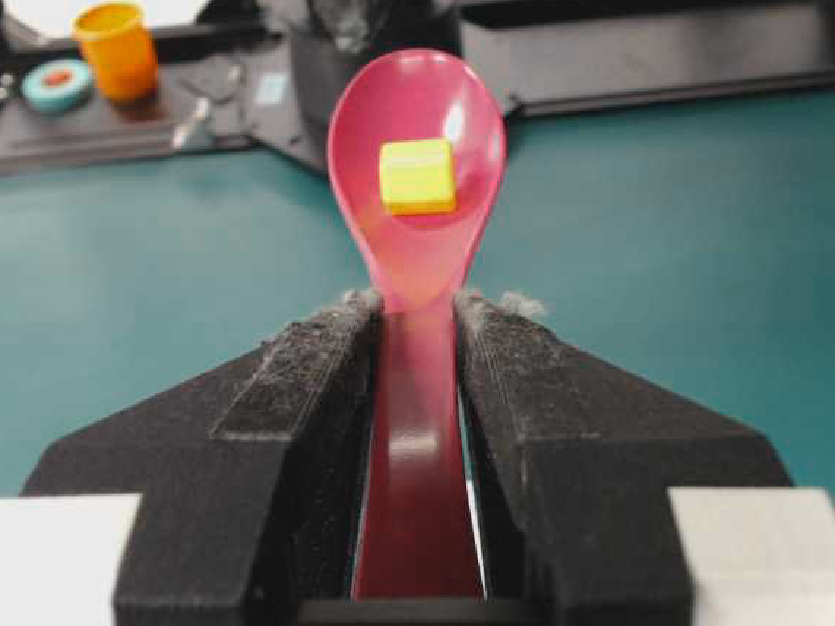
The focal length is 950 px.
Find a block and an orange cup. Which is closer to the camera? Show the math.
Block: at (417, 176), depth ≈ 18.5 cm
Orange cup: at (116, 50), depth ≈ 75.4 cm
Comparison: 18.5 < 75.4
Closer to the camera: block
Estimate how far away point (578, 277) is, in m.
0.586
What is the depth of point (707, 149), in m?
0.670
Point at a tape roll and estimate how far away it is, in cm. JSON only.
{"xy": [59, 84], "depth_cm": 79.7}
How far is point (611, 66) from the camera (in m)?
0.759
